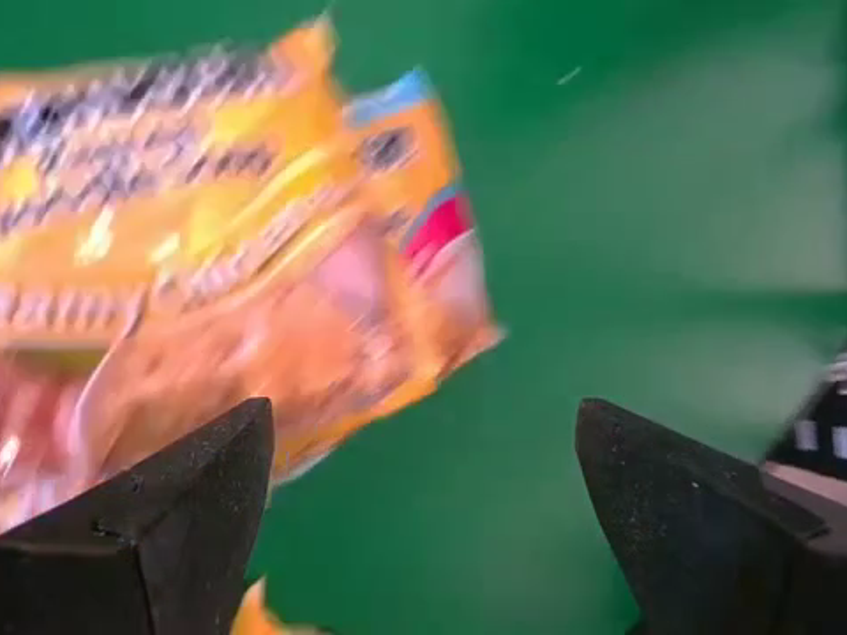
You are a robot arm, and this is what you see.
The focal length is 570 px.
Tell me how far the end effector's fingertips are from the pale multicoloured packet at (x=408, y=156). Estimated at 12.8 centimetres.
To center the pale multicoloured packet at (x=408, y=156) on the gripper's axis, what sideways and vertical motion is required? You'd move 0.1 centimetres to the right and 4.1 centimetres up.
